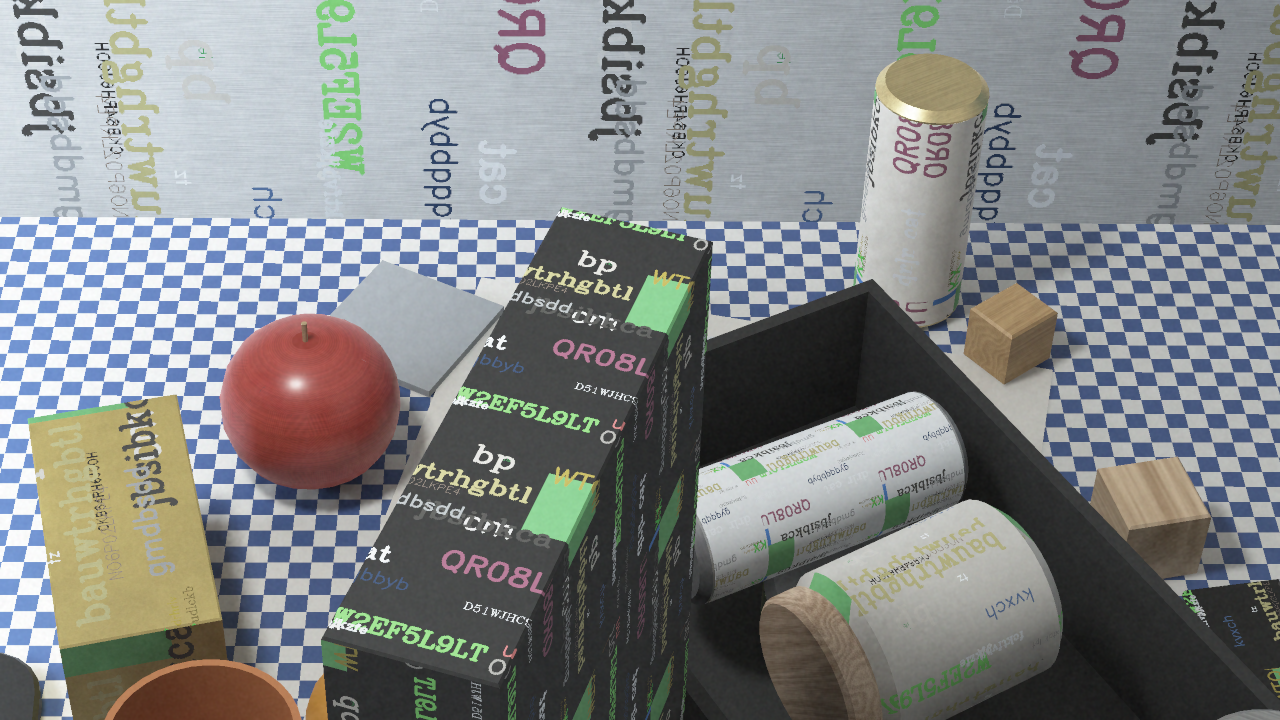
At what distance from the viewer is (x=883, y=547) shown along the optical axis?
99.6cm

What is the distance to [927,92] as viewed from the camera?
1168mm

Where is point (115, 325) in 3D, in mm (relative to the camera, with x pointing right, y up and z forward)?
(-256, 17, 1234)

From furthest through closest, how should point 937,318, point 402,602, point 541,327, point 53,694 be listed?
point 937,318 > point 53,694 > point 541,327 > point 402,602

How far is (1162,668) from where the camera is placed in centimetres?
103.6

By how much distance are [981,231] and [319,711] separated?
478 mm

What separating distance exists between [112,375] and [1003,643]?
0.47 metres

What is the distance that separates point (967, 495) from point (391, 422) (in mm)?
261

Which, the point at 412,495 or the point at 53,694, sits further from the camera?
the point at 53,694

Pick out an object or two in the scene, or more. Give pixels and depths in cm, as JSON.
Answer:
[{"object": "jar", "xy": [915, 622], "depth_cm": 96.9}, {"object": "block", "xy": [1010, 333], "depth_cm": 119.9}]

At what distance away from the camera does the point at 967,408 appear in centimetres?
110.8

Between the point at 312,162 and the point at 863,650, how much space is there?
2.271 ft

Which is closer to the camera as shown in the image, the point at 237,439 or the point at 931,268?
the point at 237,439

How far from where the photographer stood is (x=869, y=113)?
60.42 inches

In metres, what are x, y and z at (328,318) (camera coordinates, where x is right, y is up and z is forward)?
(-0.140, 0.019, 1.138)

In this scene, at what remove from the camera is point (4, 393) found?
119.7cm

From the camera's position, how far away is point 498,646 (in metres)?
0.69

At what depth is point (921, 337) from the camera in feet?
3.71
